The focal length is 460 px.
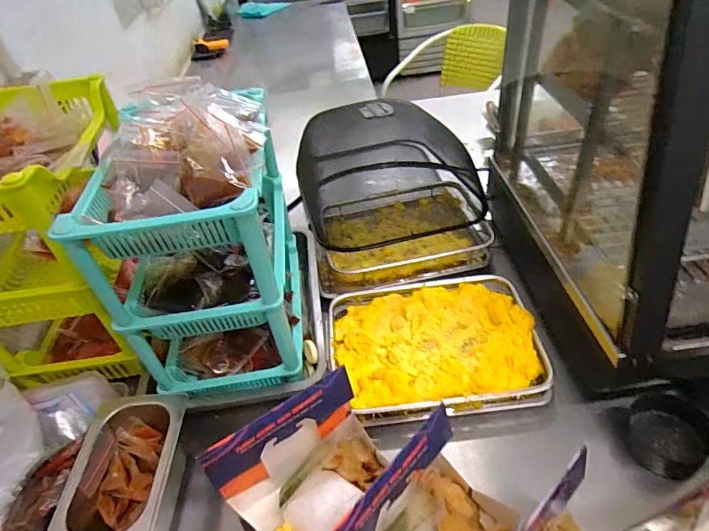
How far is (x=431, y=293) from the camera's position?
2.432 feet

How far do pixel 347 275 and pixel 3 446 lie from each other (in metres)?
0.517

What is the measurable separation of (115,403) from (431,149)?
0.833 m

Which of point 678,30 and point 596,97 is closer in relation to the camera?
point 678,30

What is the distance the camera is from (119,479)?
53.2cm

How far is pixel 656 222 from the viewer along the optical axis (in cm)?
45.6

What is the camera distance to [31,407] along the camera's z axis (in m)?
0.604

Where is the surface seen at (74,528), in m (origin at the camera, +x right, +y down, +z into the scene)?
(-0.304, 0.287, 0.496)

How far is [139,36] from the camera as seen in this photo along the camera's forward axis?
4.543 feet

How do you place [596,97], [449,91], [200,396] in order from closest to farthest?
1. [596,97]
2. [200,396]
3. [449,91]

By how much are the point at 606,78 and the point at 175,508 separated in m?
0.717

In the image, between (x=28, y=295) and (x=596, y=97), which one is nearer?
(x=596, y=97)

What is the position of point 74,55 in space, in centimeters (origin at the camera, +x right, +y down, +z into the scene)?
(-63.7, -47.9, 103.5)

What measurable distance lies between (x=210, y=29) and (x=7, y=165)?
77.83 inches

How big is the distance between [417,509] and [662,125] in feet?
1.481

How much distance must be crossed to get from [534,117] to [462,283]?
0.556 metres

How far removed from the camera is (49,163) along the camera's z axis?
560 millimetres

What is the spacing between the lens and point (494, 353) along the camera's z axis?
0.641 metres

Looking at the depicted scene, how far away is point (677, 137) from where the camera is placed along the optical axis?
41.6 centimetres

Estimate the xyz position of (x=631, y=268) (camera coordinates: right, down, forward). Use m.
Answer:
(0.297, 0.004, 0.490)

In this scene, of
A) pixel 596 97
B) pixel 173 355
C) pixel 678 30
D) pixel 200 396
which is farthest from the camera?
pixel 173 355

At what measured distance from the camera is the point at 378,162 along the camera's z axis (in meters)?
1.095

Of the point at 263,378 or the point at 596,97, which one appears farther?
the point at 263,378
